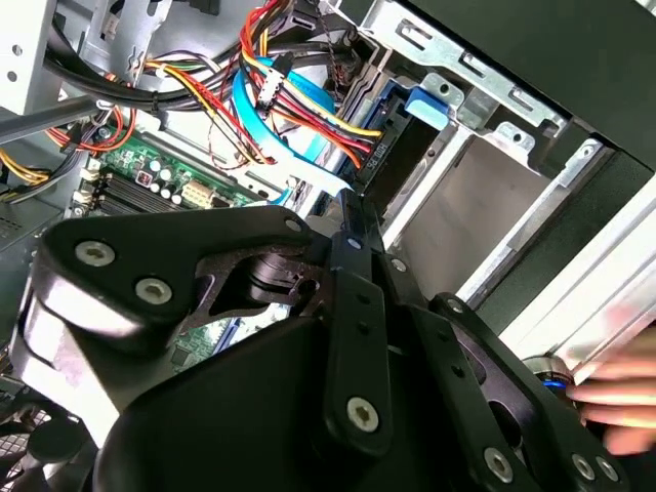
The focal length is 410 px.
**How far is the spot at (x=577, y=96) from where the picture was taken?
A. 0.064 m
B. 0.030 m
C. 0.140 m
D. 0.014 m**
C.

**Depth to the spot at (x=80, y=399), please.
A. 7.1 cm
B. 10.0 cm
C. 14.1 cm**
A.

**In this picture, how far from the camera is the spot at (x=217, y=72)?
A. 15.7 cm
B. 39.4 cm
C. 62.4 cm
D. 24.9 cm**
D.

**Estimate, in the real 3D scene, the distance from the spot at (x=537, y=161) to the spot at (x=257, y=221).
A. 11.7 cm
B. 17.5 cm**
A.

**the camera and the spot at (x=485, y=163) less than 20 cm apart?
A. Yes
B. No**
B.

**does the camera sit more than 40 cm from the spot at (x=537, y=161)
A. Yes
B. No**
B.

